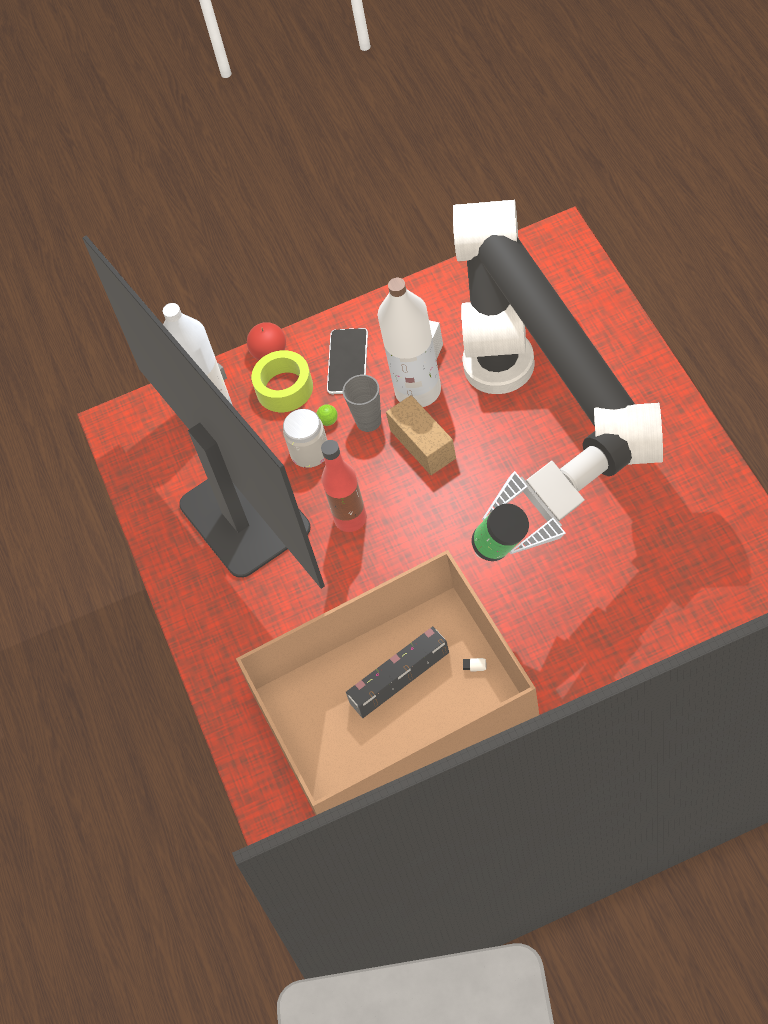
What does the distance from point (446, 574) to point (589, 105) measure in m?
1.87

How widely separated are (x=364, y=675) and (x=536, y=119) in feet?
6.46

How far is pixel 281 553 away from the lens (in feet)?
10.09

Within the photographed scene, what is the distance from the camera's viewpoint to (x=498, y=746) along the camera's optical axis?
254.3 centimetres

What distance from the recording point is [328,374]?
3.26 metres

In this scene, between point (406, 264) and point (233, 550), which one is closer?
point (233, 550)

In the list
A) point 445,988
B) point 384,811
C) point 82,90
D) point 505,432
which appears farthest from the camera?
point 82,90

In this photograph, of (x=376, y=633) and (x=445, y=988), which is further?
(x=376, y=633)

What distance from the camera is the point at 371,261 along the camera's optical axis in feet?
13.75

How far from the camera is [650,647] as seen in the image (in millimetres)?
2882

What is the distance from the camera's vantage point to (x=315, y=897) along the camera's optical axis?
2.72 metres

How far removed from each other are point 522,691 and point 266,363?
0.88 meters

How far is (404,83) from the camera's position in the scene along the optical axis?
4.49 m

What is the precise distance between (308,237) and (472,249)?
1.29m

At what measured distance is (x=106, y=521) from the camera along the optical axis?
3.90 m

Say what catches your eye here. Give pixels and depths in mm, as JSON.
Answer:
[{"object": "box", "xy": [397, 672], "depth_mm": 2866}]

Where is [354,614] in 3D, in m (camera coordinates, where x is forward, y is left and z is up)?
(2.901, 0.050, -0.173)

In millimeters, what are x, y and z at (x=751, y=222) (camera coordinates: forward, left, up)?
(4094, -878, 691)
